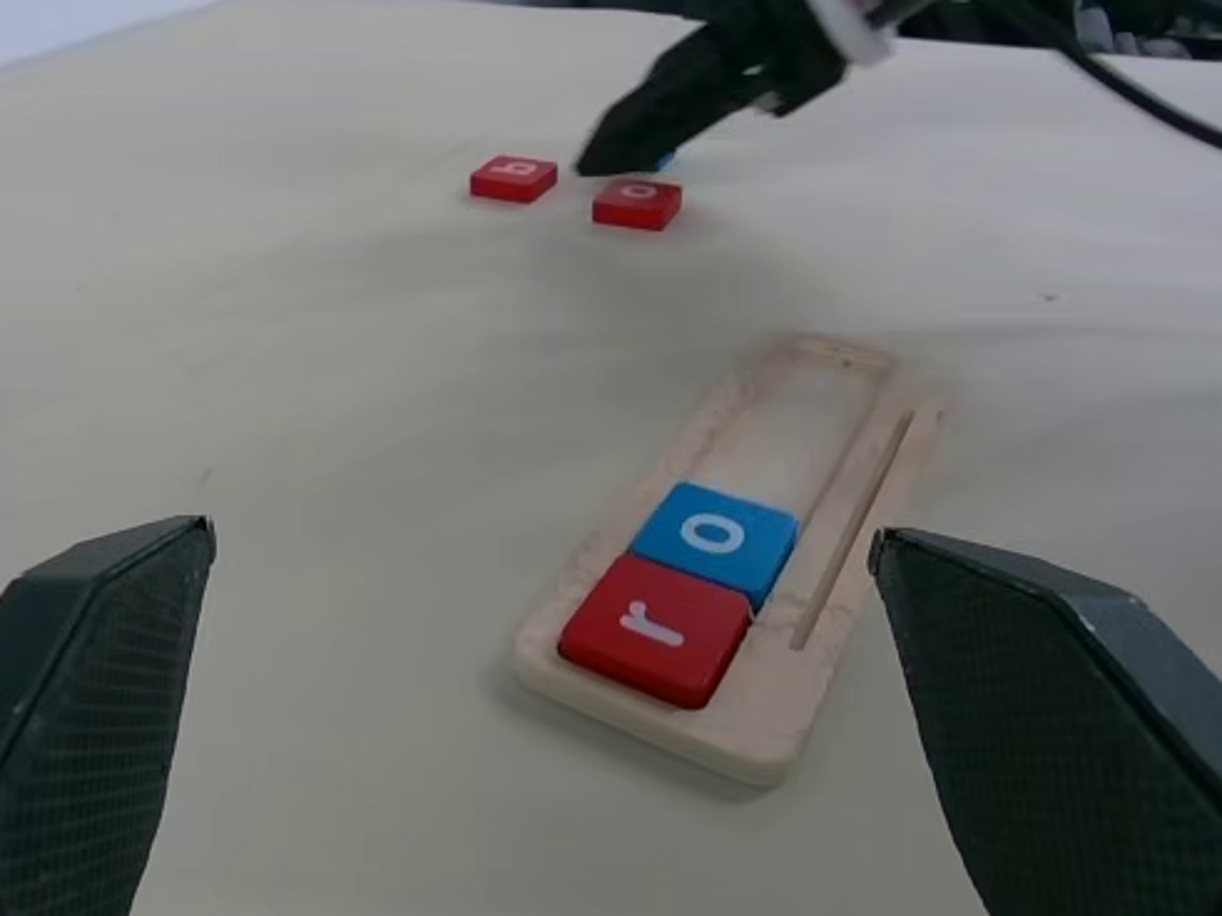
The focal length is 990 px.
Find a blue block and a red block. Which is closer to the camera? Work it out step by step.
Blue block: at (705, 533), depth ≈ 21.2 cm
Red block: at (655, 628), depth ≈ 18.9 cm
Depths: 18.9 < 21.2
Closer to the camera: red block
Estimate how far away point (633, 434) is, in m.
0.261
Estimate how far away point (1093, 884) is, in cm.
6.8
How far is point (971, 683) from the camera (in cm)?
8.3
